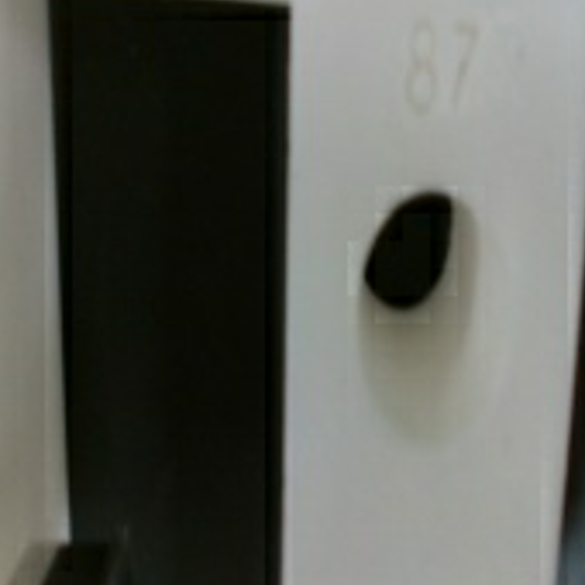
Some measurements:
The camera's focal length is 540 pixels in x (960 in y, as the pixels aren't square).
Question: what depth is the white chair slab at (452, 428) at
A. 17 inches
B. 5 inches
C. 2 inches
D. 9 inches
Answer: C

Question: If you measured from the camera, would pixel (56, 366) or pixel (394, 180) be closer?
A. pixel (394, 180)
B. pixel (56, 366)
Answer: A

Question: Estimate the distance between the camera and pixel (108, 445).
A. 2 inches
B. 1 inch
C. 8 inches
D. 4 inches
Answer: D

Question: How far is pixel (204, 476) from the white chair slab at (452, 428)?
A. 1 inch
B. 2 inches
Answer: B

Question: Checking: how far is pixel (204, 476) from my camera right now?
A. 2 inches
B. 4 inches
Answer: B

